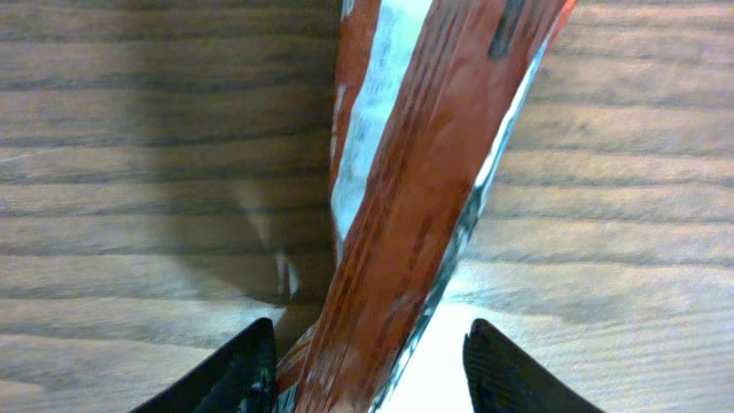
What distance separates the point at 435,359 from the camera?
0.122m

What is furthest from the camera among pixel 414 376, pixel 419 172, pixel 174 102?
pixel 414 376

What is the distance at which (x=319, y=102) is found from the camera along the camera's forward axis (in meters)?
0.090

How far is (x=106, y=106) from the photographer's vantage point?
8.5 cm

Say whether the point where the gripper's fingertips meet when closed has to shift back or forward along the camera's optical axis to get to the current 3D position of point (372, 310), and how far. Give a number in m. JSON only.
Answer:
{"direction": "back", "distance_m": 0.023}

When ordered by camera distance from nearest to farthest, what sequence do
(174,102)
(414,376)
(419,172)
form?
(419,172) → (174,102) → (414,376)

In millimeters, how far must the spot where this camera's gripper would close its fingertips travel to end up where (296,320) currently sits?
26

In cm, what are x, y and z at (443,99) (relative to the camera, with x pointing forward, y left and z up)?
(6.1, -1.2, 1.8)

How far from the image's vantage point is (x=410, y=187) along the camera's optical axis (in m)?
0.065

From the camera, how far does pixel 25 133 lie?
85mm

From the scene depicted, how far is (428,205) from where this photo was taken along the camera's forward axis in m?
0.065

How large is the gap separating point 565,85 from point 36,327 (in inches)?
6.16

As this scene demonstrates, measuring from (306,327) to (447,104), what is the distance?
0.261ft

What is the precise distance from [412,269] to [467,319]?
59mm

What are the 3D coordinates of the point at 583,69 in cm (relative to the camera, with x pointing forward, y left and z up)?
(9.4, -5.4, 3.5)

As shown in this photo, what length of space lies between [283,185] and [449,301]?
0.061 metres

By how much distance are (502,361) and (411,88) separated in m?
0.053

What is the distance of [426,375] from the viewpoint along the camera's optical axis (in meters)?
0.124

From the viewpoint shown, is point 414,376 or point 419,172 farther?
point 414,376

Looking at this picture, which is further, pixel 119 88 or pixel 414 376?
pixel 414 376

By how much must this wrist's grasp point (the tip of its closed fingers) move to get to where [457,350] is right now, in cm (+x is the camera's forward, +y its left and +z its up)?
(2.6, -2.9, -1.3)

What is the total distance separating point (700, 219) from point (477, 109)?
102 millimetres

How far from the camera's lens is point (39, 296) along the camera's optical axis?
0.099 meters

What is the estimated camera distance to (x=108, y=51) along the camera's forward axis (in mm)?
81

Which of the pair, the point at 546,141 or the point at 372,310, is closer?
the point at 372,310

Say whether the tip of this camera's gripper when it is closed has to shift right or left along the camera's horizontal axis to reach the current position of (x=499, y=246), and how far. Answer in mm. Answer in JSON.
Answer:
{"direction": "right", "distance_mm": 39}

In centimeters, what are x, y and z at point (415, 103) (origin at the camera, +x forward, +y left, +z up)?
(6.3, -0.8, 1.7)
